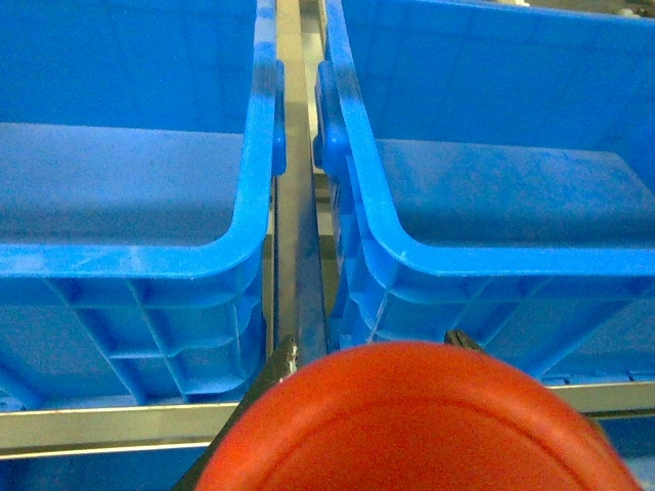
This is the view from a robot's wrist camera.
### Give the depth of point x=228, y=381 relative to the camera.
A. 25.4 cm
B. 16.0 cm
A

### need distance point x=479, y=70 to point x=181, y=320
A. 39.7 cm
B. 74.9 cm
A

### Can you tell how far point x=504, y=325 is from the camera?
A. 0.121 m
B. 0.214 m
B

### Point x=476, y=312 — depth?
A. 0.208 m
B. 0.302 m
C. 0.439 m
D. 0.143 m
A

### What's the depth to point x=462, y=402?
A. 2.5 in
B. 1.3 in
A

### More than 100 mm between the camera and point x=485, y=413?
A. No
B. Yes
A

